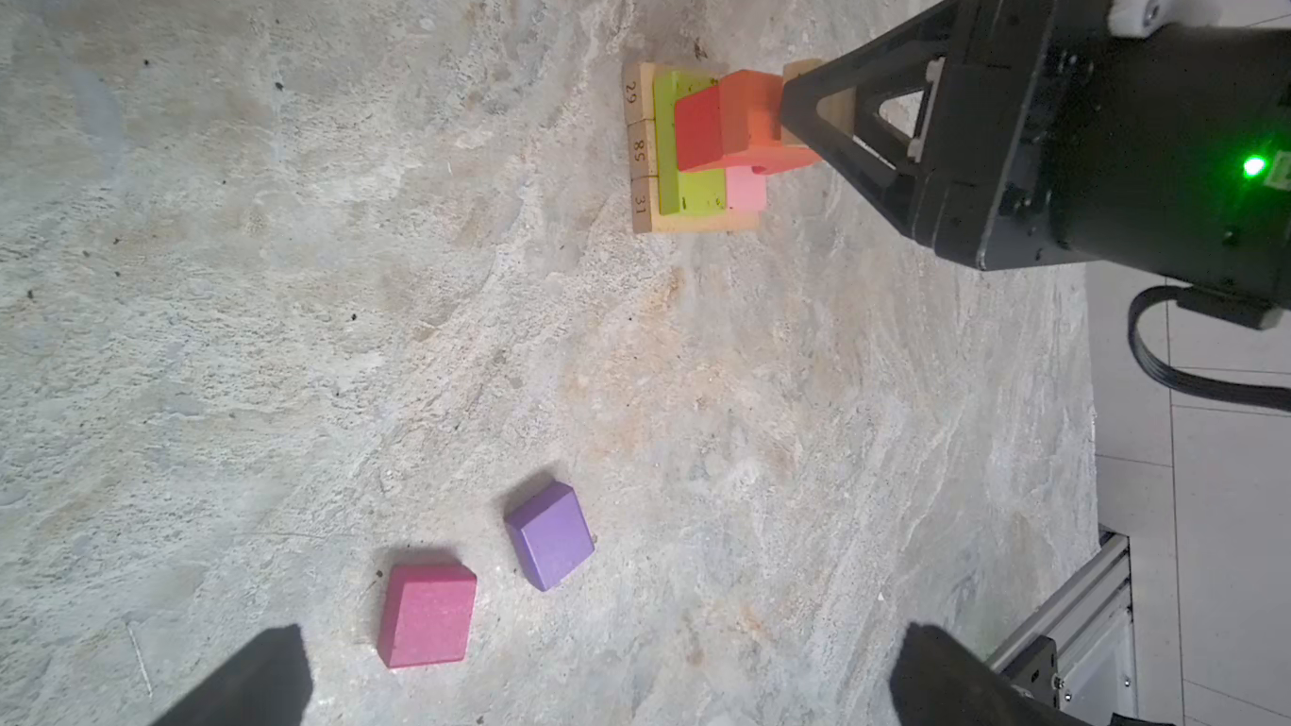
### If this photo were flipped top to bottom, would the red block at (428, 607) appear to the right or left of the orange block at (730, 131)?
Left.

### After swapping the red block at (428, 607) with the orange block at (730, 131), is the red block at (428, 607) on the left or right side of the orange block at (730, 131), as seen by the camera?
Right.

